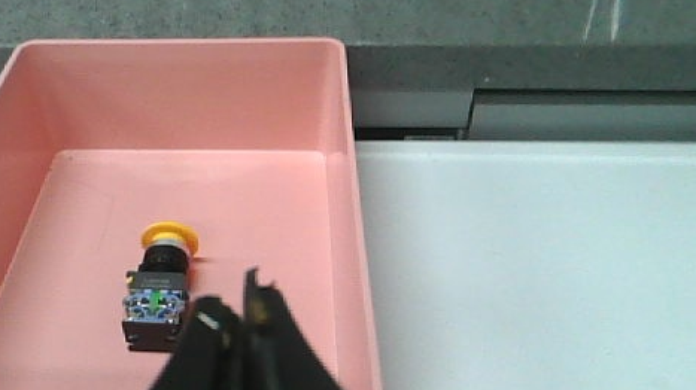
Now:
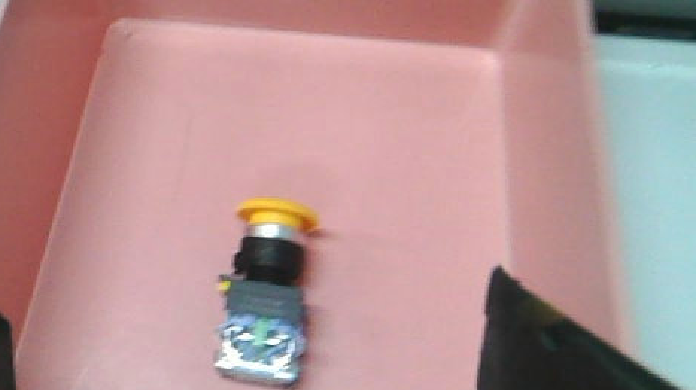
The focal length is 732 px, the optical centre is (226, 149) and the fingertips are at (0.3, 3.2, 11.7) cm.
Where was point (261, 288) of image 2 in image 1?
[156, 274]
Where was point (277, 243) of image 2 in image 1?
[169, 248]
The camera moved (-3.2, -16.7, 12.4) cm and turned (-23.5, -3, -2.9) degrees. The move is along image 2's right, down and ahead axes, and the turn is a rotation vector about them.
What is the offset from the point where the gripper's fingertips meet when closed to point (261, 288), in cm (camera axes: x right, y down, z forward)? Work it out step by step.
Match in image 1: (156, 274)
Lens distortion: small
Without the rotation = (156, 274) rotated by (23.5, 3, 2.9) degrees = (196, -34)
Shift in y = -34 − 288 = -322 px
Pixels from centre = -34 − 149 = -183 px
Depth = (focal length × move down − pixels from centre × move ahead) / shift = (732 × (-16.7) − (-183) × 12.4) / (-322) = (-12224.4 − (-2269.2)) / (-322) = -9955.2 / (-322) = 30.9 cm
Right of the camera = (x − centre x) × depth / focal length = (261 − 226) × 30.9 / 732 = 1.5 cm
Down from the camera = (y − centre y) × depth / focal length = (288 − 149) × 30.9 / 732 = 5.9 cm
Offset = (right, down, depth) − fingertips = (1.5, 5.9, 30.9) − (0.3, 3.2, 11.7) = (1.2, 2.7, 19.2) cm
Would the fingertips close on that exact spot? no
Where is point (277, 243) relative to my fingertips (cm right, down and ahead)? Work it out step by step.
Match in image 1: (169, 248)
Lens distortion: small
Without the rotation = (169, 248) rotated by (23.5, 3, 2.9) degrees = (210, -60)
Shift in y = -60 − 243 = -303 px
Pixels from centre = -60 − 149 = -209 px
Depth = (focal length × move down − pixels from centre × move ahead) / shift = (732 × (-16.7) − (-209) × 12.4) / (-303) = (-12224.4 − (-2591.6)) / (-303) = -9632.8 / (-303) = 31.8 cm
Right of the camera = (x − centre x) × depth / focal length = (277 − 226) × 31.8 / 732 = 2.2 cm
Down from the camera = (y − centre y) × depth / focal length = (243 − 149) × 31.8 / 732 = 4.1 cm
Offset = (right, down, depth) − fingertips = (2.2, 4.1, 31.8) − (0.3, 3.2, 11.7) = (1.9, 0.9, 20.1) cm
Would the fingertips close on that exact spot? no
